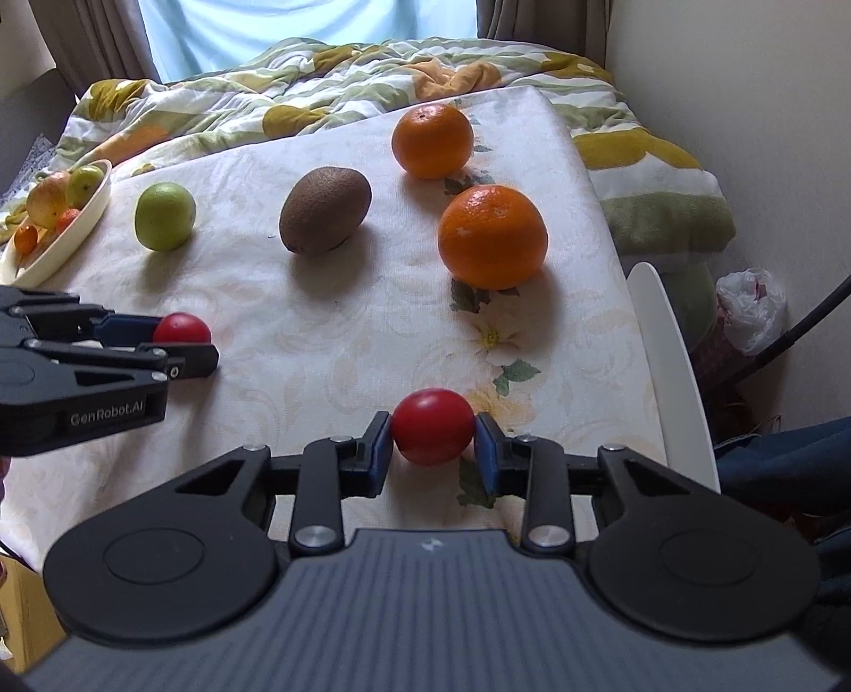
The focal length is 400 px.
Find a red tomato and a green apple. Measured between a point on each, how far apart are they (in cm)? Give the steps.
Red tomato: at (432, 423), depth ≈ 12.8 cm
Green apple: at (166, 205), depth ≈ 22.5 cm
Difference across the image ≈ 21.9 cm
Depth difference = 22.5 - 12.8 = 9.7 cm
Straight-line distance = sqrt(difference across the image^2 + depth difference^2) = sqrt(21.9^2 + 9.7^2) = 24.0 cm
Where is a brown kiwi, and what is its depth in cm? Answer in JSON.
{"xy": [326, 205], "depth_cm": 20.7}
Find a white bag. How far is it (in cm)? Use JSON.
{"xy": [751, 298], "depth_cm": 49.6}
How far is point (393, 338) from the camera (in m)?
0.196
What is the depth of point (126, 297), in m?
0.227
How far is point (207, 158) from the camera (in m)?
0.324
